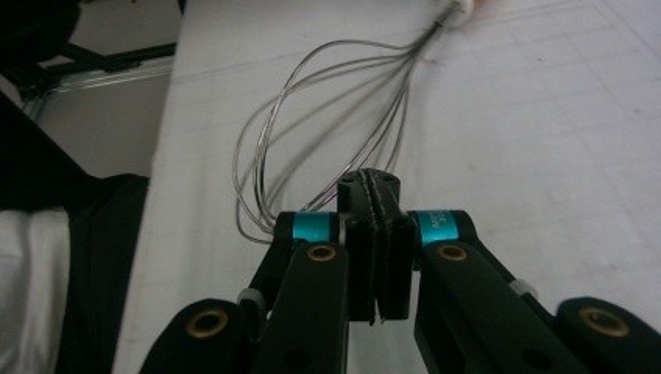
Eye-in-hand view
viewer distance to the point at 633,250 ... 0.117m
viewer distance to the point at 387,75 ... 0.176m
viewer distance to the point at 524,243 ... 0.123m
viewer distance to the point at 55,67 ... 1.174m
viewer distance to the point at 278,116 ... 0.171m
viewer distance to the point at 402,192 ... 0.140m
